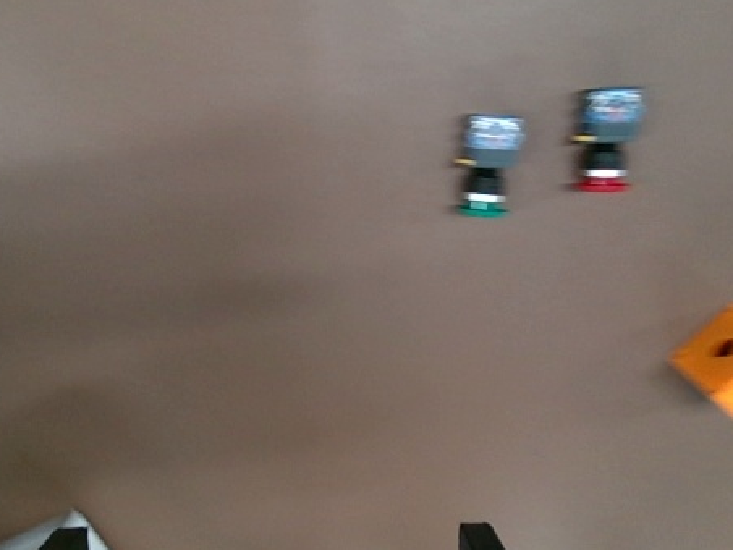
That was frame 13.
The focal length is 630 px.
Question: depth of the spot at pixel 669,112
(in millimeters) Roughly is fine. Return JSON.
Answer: {"answer_mm": 518}

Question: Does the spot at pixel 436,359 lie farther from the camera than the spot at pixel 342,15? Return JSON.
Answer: {"answer": true}

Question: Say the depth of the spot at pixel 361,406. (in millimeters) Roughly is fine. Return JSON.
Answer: {"answer_mm": 586}

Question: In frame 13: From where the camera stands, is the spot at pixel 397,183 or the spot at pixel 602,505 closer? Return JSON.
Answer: {"answer": "spot at pixel 397,183"}

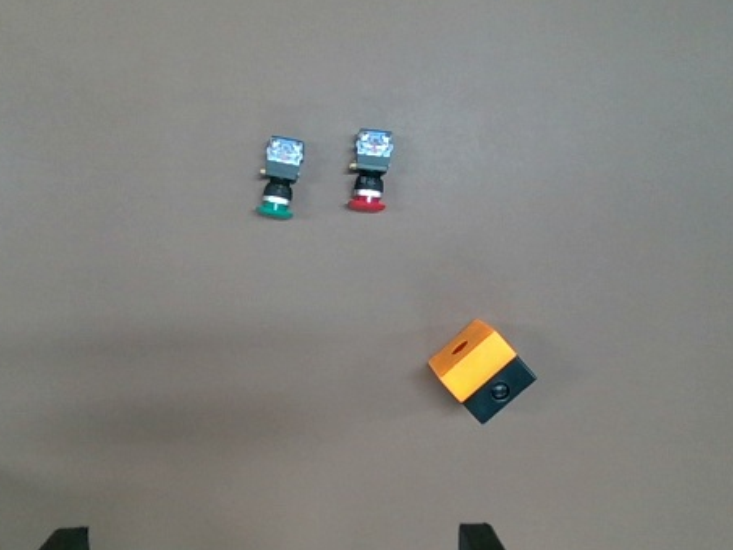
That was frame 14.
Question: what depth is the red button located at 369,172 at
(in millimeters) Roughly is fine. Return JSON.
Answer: {"answer_mm": 644}

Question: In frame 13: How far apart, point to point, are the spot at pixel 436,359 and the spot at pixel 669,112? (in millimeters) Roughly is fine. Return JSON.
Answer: {"answer_mm": 276}

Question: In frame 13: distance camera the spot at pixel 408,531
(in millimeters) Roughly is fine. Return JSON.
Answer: {"answer_mm": 632}

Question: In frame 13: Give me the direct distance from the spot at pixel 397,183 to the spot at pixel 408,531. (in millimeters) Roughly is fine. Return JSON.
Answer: {"answer_mm": 355}

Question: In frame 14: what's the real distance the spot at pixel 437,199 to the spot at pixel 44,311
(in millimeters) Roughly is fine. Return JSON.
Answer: {"answer_mm": 441}

